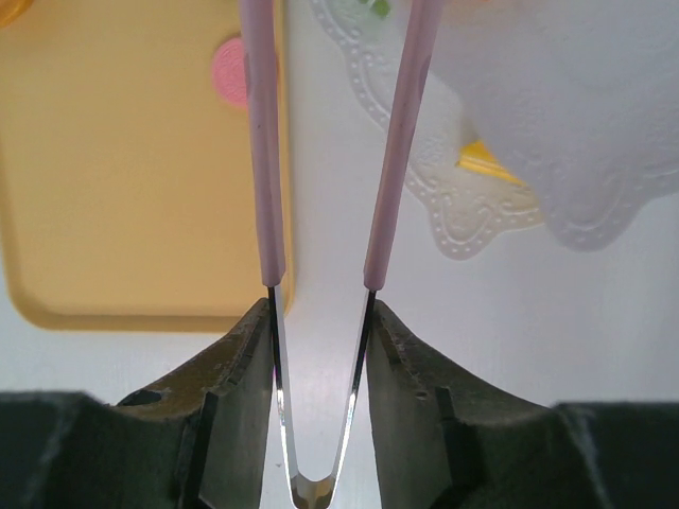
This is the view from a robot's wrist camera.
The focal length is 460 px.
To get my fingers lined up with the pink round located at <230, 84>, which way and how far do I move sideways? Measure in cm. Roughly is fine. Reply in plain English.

To line the gripper up with the pink round located at <230, 84>, it needs to move 6 cm left.

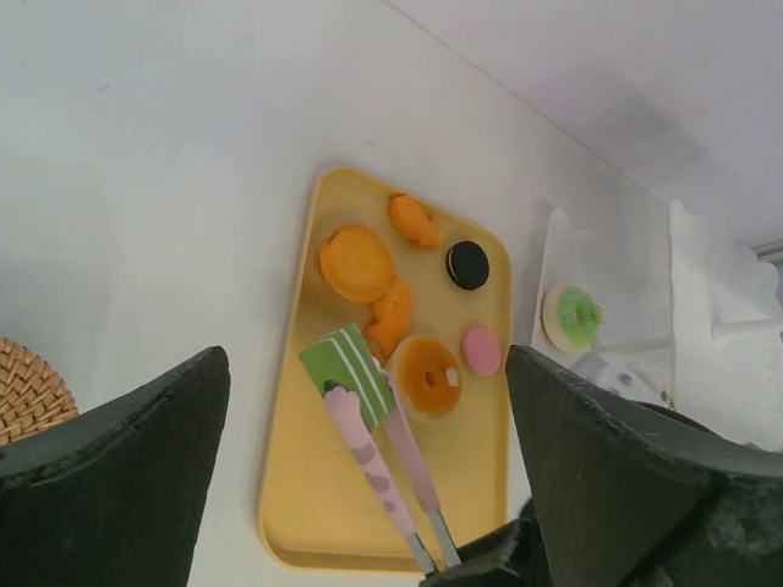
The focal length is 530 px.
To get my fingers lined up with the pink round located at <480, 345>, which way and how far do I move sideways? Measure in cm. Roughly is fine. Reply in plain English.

To line the gripper up with the pink round located at <480, 345>, it needs to move 10 cm right.

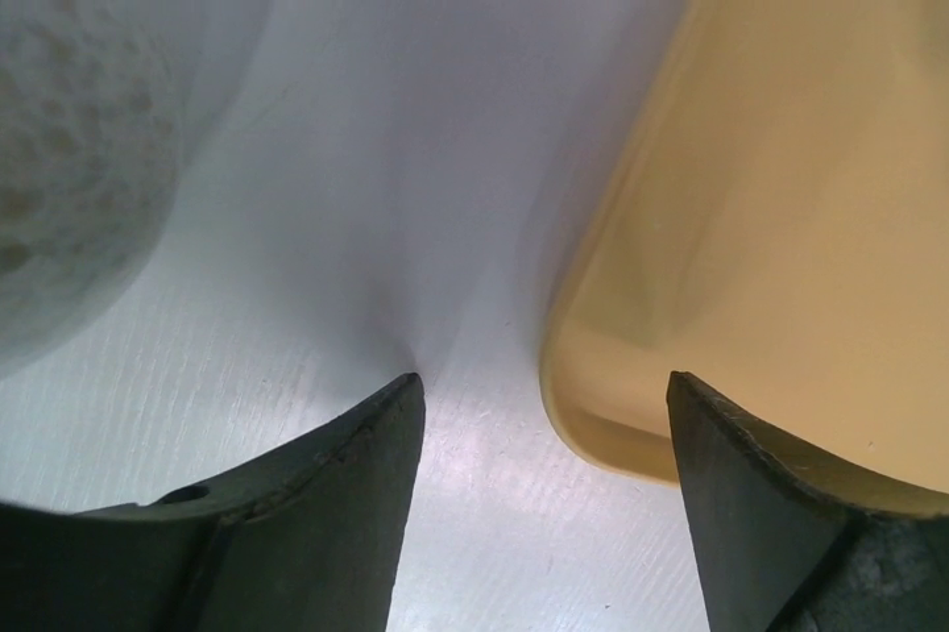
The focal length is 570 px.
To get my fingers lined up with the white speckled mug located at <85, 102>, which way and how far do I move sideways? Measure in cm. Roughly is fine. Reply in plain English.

To line the gripper up with the white speckled mug located at <85, 102>, it needs to move 6 cm left.

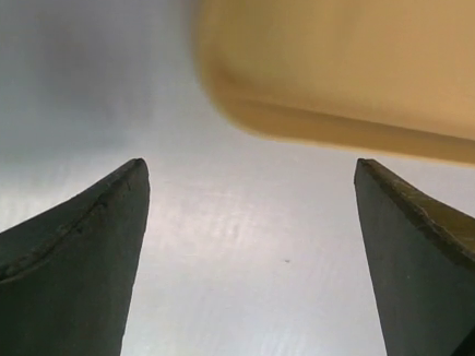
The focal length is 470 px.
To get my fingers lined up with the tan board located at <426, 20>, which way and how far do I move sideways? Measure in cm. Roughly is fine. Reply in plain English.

To line the gripper up with the tan board located at <426, 20>, it needs to move 7 cm right.

